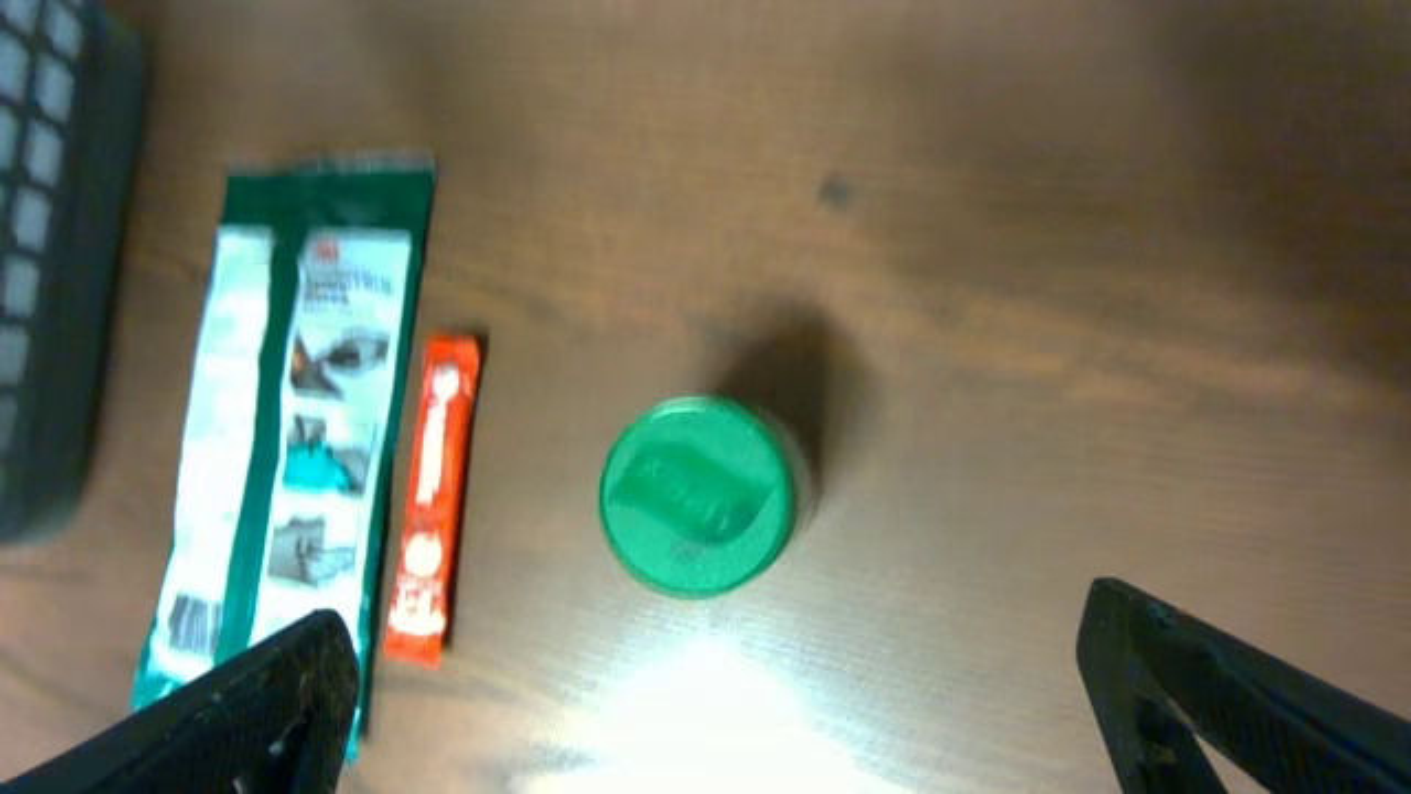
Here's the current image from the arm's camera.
Query: Can you tell me whether the small orange-edged packet at (419, 616) or the green lid at (697, 481) is closer to the camera?
Result: the green lid
Query: How far are the small orange-edged packet at (419, 616) and the green lid at (697, 481) from each other? [cm]
Result: 18.6 centimetres
Query: How wide is the green lid at (697, 481) where the fingers would close on it? [cm]
Result: 6.6 centimetres
Query: How long is the small orange-edged packet at (419, 616)? [cm]
Result: 15.6 centimetres
Query: How wide should I open the fingers to get around the small orange-edged packet at (419, 616)? [cm]
Result: 2.6 centimetres
